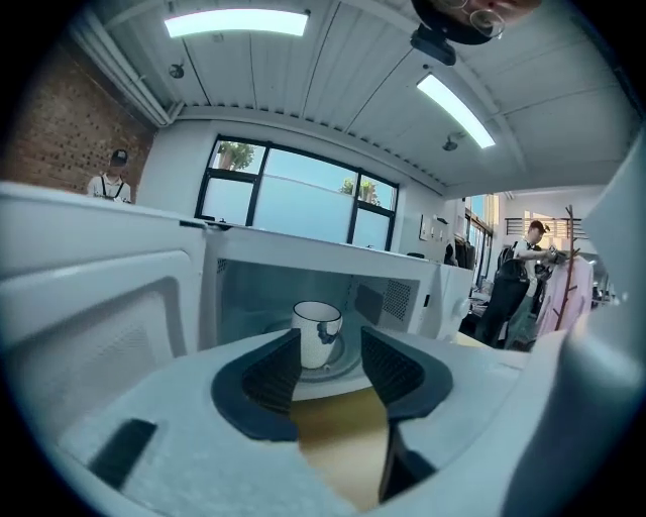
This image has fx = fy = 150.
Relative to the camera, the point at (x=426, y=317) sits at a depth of 9.2 inches.
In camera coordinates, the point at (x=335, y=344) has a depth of 11.9 inches.
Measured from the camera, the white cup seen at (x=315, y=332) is 7.7 inches away.
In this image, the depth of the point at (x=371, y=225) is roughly 110.6 inches.
